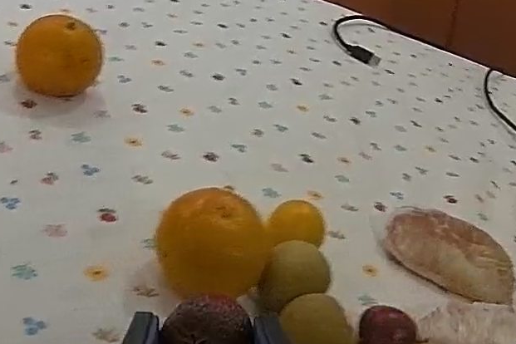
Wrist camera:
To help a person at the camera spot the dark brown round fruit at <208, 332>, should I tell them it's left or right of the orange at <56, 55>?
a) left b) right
b) right
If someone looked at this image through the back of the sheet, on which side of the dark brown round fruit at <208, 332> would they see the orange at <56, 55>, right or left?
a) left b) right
b) right
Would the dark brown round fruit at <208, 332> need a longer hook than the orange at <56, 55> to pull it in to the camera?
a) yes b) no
b) no
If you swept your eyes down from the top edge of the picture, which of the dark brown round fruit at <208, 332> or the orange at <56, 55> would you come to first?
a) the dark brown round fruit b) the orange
b) the orange
